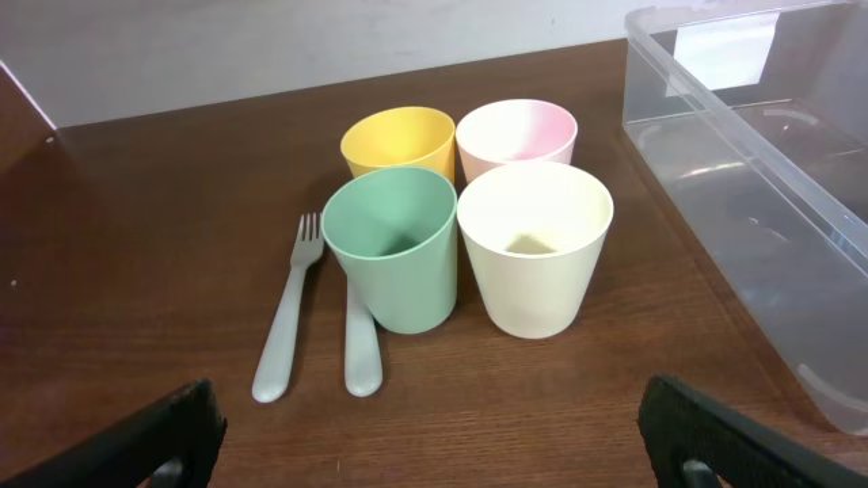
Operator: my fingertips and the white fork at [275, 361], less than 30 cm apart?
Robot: yes
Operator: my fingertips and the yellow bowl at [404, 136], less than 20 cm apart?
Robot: no
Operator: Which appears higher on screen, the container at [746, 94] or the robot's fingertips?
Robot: the container at [746, 94]
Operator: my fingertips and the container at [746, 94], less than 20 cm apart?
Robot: no
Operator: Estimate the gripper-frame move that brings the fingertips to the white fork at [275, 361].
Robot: 9.8 cm to the left, 11.2 cm down and 14.2 cm forward
